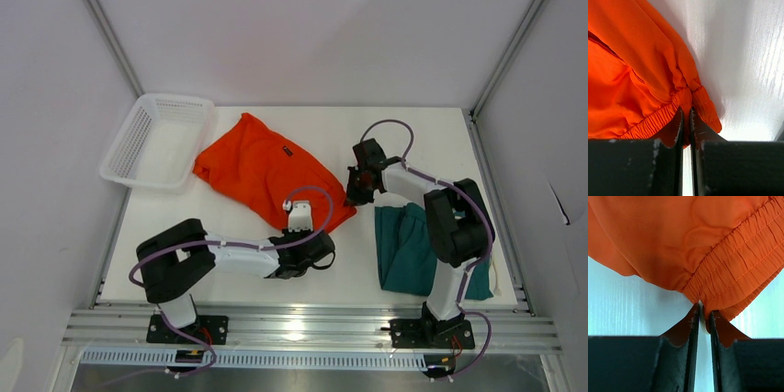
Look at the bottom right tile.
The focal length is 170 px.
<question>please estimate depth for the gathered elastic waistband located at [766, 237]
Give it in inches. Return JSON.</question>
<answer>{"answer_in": 5.6}</answer>
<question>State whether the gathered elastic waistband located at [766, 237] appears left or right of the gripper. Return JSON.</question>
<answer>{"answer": "right"}</answer>
